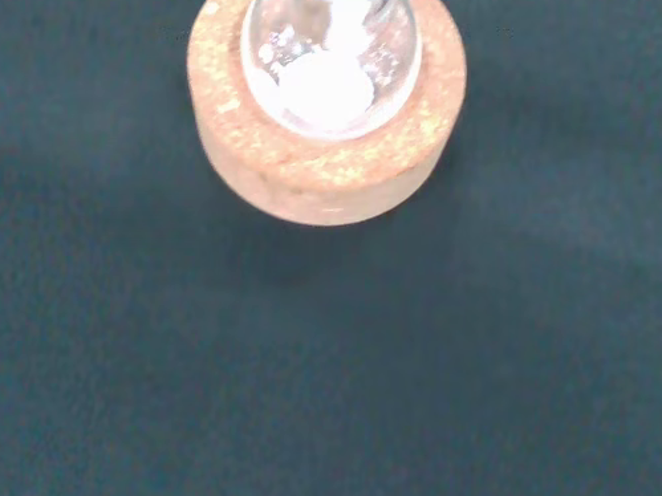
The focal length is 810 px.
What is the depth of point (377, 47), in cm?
21.6
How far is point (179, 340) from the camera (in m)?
0.23
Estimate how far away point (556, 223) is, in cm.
25.5
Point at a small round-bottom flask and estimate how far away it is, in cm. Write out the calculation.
Pixel: (331, 39)
Edge pixels: (243, 28), (417, 28)
Apparent size = 417 − 243 = 174 px
Physical size ≈ 4.8 cm
Depth = focal length × physical size ÷ apparent size = 810 × 4.8 ÷ 174 = 22.3 cm
